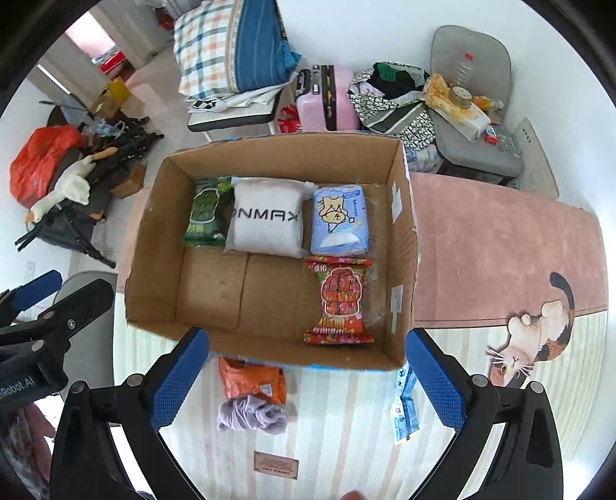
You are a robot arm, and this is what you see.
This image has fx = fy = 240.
depth from camera for the light blue pack @ (340,221)
Measure in m. -> Its depth is about 0.293 m.
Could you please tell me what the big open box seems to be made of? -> Brown cardboard
Please report the distance between the lens and the green pack @ (206,212). Measure in m. -> Maybe 0.313 m.
Distance of the open cardboard box @ (154,246) from the lens? Measure in m. -> That's 0.292 m.
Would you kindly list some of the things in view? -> Box, packets, chairs, pink suitcase, folded cloth
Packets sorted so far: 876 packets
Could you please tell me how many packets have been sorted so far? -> So far, 876 packets have been sorted.
How far into the scene is the white pack @ (267,219), counting from the camera? Measure in m. -> Roughly 0.294 m from the viewpoint.
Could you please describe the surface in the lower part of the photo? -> A table with a striped, cat-decorated cover
